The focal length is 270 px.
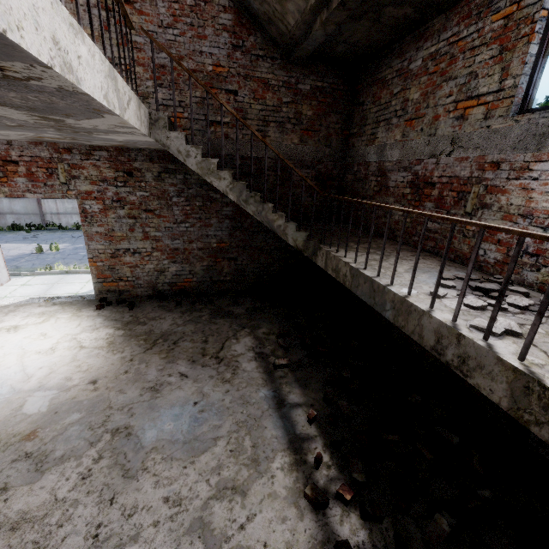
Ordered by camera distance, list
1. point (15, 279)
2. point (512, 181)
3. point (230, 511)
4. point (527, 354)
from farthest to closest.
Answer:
point (15, 279) → point (512, 181) → point (230, 511) → point (527, 354)

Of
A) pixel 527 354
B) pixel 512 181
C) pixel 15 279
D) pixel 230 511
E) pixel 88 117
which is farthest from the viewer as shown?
pixel 15 279

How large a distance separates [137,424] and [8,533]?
1.20 metres

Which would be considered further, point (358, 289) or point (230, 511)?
point (358, 289)

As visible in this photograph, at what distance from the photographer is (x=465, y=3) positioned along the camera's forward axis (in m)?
3.57

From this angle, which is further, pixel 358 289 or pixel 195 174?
pixel 195 174

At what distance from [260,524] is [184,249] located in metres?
5.21

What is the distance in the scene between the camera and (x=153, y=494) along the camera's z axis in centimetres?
256

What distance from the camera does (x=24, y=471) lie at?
269cm

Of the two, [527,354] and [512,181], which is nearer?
[527,354]

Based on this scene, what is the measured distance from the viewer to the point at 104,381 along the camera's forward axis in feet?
12.7

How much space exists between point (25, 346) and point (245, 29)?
6.88 meters

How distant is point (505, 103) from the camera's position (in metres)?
3.16

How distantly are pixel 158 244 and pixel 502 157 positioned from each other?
20.0ft

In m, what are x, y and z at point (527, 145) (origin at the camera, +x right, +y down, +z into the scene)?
(2.74, -1.40, 2.98)

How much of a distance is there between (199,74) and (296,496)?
6.74 metres

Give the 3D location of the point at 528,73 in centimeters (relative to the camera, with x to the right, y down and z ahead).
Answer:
(279, -221, 302)

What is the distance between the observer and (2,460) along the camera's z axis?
2783 millimetres

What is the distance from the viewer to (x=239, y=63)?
5395 millimetres

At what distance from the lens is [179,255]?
20.9ft

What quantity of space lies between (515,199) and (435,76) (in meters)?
2.32

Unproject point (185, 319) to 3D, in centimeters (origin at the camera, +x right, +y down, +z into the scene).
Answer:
(-180, 91, 557)

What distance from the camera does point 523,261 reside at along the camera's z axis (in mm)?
3059
